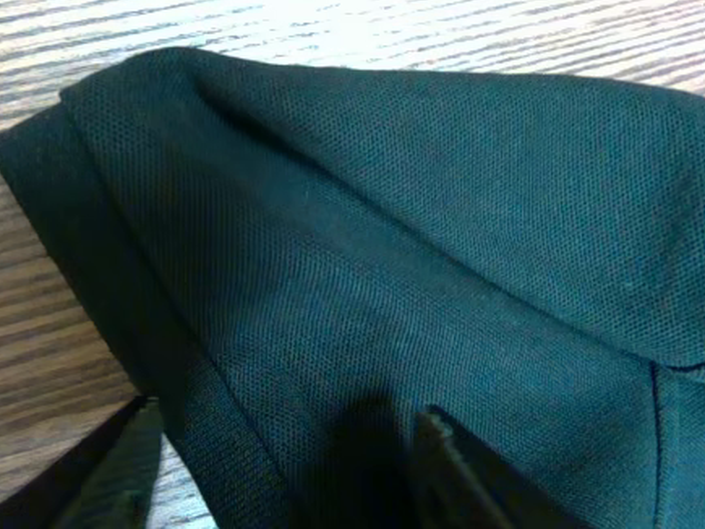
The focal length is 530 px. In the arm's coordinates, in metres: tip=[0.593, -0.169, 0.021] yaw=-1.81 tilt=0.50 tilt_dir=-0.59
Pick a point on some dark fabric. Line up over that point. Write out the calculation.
Dark fabric: at (358, 245)
Going straight down, the gripper lands at: (283, 421)
Gap right in the image: about 0.016 m
Gap up in the image: about 0.033 m
Image right, in the arm's axes = (cos(yaw), sin(yaw)) = (cos(-1.81), sin(-1.81)) = (-0.237, -0.972)
Image up, in the arm's axes = (-sin(yaw), cos(yaw)) = (0.972, -0.237)
Move = gap right * image right + gap up * image up = 0.016 * (-0.237, -0.972) + 0.033 * (0.972, -0.237) = (0.028, -0.023) m
Target = tip + move = (0.593, -0.169) + (0.028, -0.023) = (0.621, -0.192) m
Length of the move = sqrt(0.028^2 + (-0.023)^2) = 0.036 m
Lined up already (within 0.02 m)? 0.036 >= 0.02, so no
